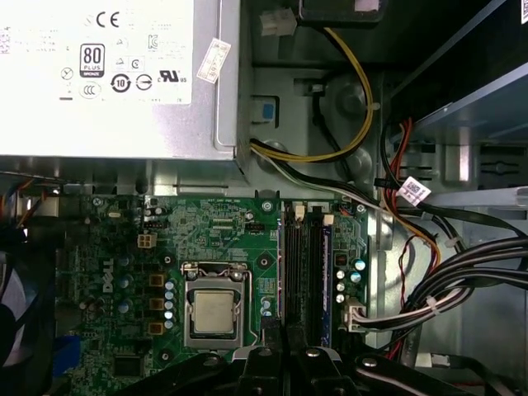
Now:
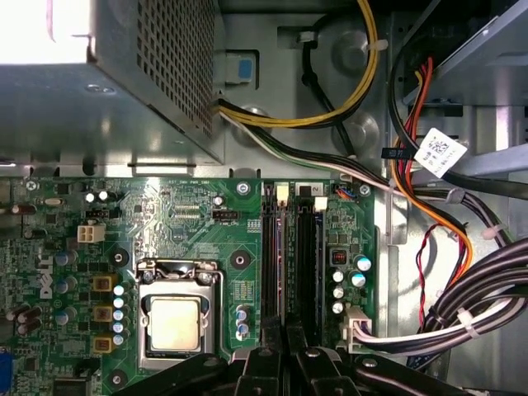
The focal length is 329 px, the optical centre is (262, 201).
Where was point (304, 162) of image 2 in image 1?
[314, 186]
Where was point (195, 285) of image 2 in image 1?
[229, 282]
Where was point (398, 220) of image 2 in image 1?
[386, 231]
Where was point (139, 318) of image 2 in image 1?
[184, 307]
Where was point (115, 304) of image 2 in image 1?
[166, 296]
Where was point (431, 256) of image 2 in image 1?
[410, 258]
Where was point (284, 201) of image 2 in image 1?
[300, 217]
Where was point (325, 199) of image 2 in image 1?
[332, 216]
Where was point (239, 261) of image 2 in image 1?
[263, 263]
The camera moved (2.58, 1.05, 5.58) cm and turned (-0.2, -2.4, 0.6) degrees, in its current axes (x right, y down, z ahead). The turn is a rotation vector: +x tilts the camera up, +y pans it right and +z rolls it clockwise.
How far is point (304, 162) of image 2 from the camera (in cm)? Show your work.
Match in image 1: (314, 186)
Lens distortion: small
Without the rotation = (314, 186) rotated by (0.2, 2.4, -0.6) degrees = (328, 184)
Parallax in x = 328 - 304 = 24 px
Pixels from centre = 328 - 262 = 66 px
Depth = (focal length · move right - pixels from centre · move ahead) / parallax = (329 · 2.58 - 66 · 5.58) / 24 = (848.82 - 368.28) / 24 = 480.54 / 24 = 20.0 cm
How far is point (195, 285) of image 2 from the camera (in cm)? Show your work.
Match in image 1: (229, 282)
Lens distortion: small
Without the rotation = (229, 282) rotated by (0.2, 2.4, -0.6) degrees = (244, 281)
Parallax in x = 244 - 195 = 49 px
Pixels from centre = 244 - 262 = -18 px
Depth = (focal length · move right - pixels from centre · move ahead) / parallax = (329 · 2.58 - (-18) · 5.58) / 49 = (848.82 - (-100.44)) / 49 = 949.26 / 49 = 19.4 cm
